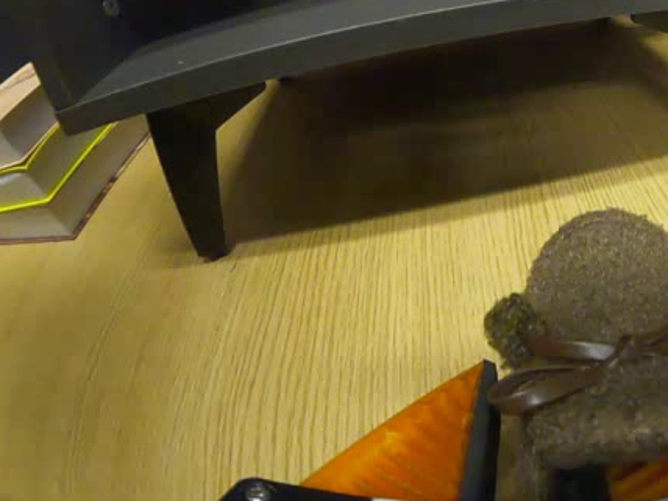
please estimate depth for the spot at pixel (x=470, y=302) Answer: 8.0 inches.
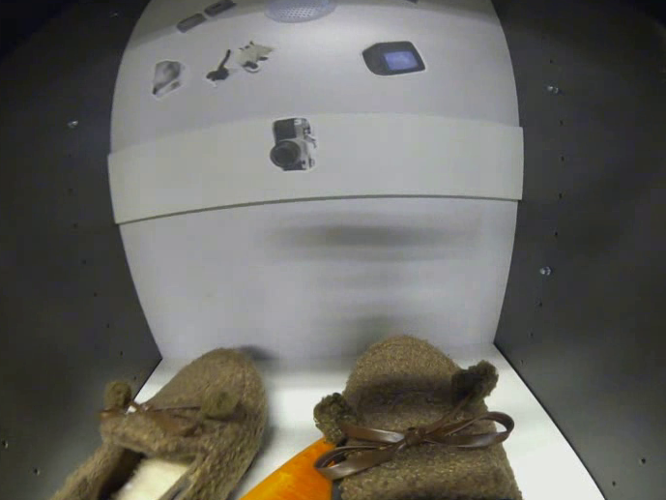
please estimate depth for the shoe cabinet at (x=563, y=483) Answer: 4.1 inches.
